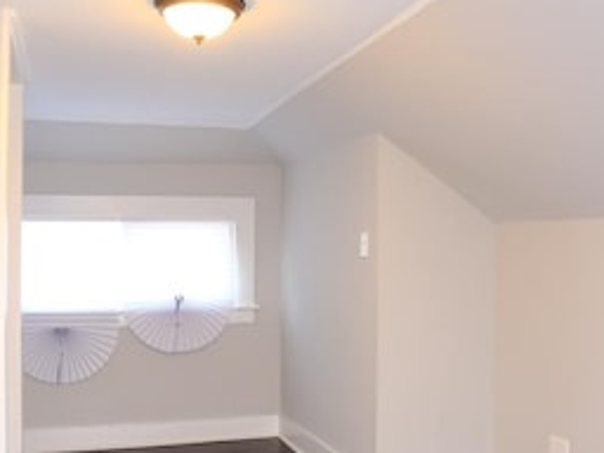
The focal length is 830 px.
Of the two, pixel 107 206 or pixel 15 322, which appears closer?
pixel 15 322

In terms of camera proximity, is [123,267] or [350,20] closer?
[350,20]

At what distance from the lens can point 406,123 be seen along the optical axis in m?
3.62

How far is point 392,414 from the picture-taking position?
3904 mm

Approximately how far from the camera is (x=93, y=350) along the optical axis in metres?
4.91

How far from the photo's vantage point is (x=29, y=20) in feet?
9.39

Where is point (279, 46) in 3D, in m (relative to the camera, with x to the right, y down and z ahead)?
(-0.09, -0.70, 3.24)

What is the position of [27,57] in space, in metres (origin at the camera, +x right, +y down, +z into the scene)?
(-1.11, -0.68, 3.35)

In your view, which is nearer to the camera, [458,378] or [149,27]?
[149,27]

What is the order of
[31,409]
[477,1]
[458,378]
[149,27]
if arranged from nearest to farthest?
[477,1], [149,27], [458,378], [31,409]

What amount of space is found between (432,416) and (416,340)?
1.23 feet

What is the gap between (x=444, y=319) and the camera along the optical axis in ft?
13.2

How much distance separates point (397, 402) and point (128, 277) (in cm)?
192

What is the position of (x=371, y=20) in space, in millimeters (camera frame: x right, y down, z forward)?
(237, -707, 2887)

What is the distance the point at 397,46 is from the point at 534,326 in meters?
1.51

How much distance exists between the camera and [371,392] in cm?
394

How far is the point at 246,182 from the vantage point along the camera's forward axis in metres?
5.26

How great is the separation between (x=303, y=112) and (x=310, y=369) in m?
1.52

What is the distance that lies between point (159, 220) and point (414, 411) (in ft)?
6.61

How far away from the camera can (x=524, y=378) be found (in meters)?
3.83

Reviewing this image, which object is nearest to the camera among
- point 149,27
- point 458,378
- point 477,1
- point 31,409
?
point 477,1

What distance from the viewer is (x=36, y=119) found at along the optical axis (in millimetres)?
4546

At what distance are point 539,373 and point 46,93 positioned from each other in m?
2.65
